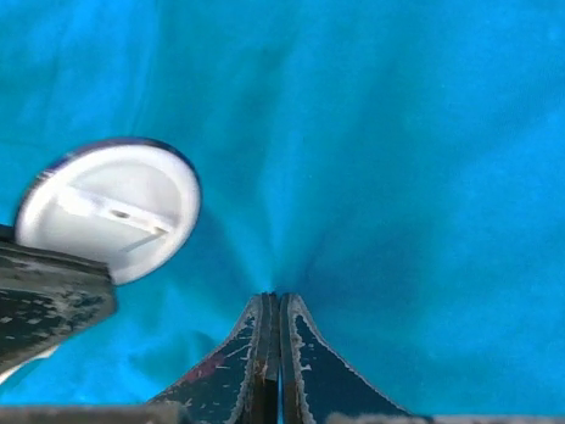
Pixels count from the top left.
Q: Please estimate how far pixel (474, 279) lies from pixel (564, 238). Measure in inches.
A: 1.0 inches
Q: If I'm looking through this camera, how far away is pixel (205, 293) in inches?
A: 6.6 inches
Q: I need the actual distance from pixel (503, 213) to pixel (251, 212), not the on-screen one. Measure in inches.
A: 2.9 inches
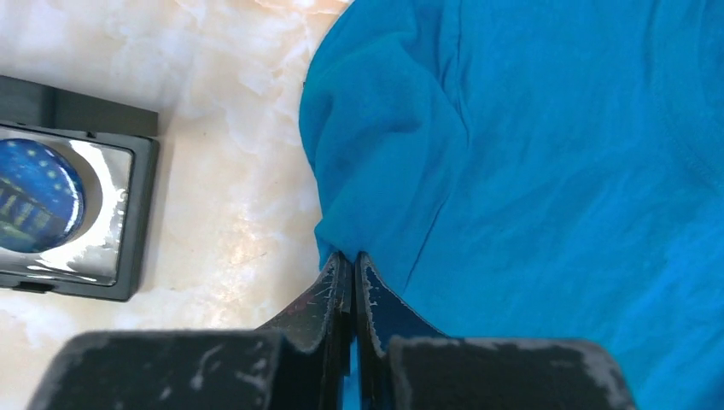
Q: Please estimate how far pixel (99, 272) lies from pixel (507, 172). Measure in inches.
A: 7.5 inches
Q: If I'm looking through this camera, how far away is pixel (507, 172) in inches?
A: 7.2 inches
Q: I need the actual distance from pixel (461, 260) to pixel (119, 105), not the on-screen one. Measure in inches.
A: 6.1 inches
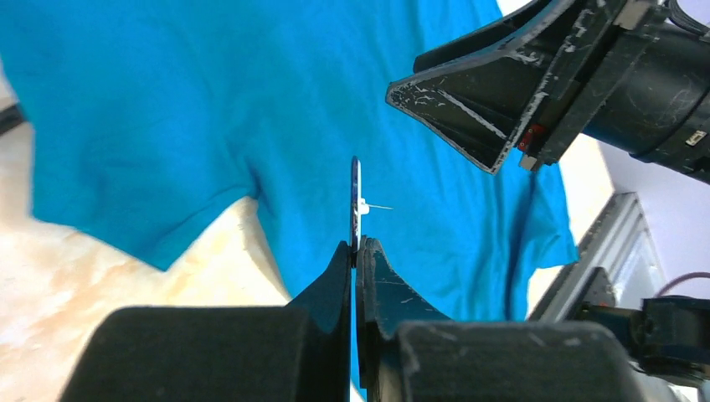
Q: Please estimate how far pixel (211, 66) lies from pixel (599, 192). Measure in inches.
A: 23.5 inches
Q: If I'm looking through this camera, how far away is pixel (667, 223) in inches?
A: 25.2 inches
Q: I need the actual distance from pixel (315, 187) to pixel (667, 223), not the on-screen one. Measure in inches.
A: 27.2 inches
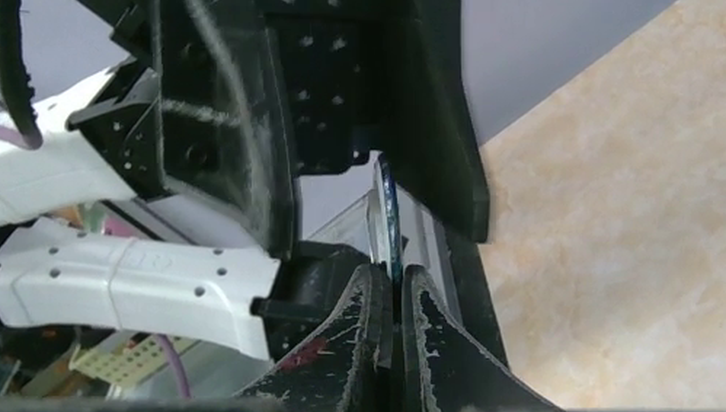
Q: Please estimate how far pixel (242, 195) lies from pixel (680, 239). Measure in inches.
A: 13.8 inches
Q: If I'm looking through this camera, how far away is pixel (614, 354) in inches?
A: 15.4 inches
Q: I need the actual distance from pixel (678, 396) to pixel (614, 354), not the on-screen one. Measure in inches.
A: 2.0 inches
